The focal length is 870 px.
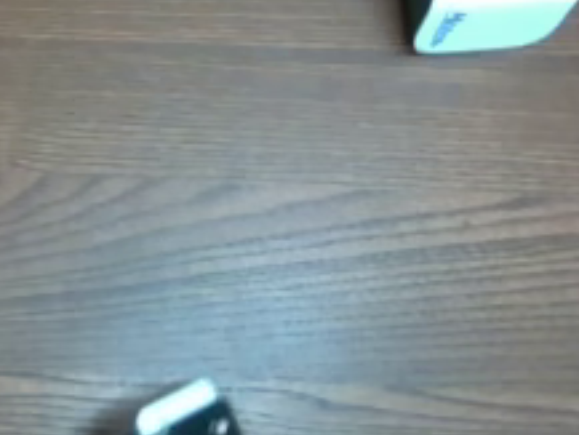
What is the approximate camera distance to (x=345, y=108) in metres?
0.57

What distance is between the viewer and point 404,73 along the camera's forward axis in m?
0.58

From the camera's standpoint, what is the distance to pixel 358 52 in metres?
0.58

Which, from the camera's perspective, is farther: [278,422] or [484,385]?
[484,385]

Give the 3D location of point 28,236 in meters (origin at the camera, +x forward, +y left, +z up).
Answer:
(0.496, 0.154, -0.010)

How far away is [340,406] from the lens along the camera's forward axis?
513 millimetres

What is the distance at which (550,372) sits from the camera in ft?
1.81

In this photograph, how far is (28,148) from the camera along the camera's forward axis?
0.51 meters

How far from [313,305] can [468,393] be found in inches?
4.03

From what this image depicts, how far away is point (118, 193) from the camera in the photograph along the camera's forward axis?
51.7 centimetres

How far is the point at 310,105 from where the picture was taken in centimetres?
56.3

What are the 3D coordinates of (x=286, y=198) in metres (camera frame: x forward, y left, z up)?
(0.542, 0.004, 0.011)

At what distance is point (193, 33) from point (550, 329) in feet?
0.92

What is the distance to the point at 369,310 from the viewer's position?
534 millimetres

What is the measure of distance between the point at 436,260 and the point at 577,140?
0.405ft

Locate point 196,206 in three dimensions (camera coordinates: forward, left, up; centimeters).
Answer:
(52.6, 5.7, 0.6)

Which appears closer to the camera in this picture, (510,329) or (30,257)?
(30,257)

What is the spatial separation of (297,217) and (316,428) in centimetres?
12.6

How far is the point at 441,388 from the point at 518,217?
0.388 feet

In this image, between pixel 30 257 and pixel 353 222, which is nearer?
pixel 30 257

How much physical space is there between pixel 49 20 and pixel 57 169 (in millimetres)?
100
